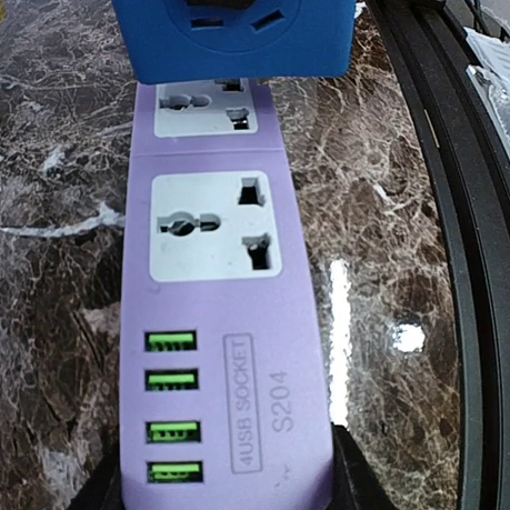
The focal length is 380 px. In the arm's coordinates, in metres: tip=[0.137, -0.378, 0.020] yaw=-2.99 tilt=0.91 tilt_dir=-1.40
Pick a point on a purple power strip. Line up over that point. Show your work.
Purple power strip: pixel (261, 457)
Going straight down, the gripper lands at: (208, 457)
Gap right in the picture ≈ 0.011 m
Gap up in the picture ≈ 0.000 m
Picture right, in the arm's axes = (cos(yaw), sin(yaw)) = (cos(-2.99), sin(-2.99)) = (-0.989, -0.151)
Picture up, in the arm's axes = (-sin(yaw), cos(yaw)) = (0.151, -0.989)
Move = gap right × picture right + gap up × picture up = 0.011 × (-0.989, -0.151) + 0.000 × (0.151, -0.989) = (-0.011, -0.002) m
New position = tip + move = (0.137, -0.378) + (-0.011, -0.002) = (0.126, -0.380) m
Length of the move = √((-0.011)² + (-0.002)²) = 0.011 m
Lined up before the move (within 0.02 m)? 0.011 < 0.02, so yes
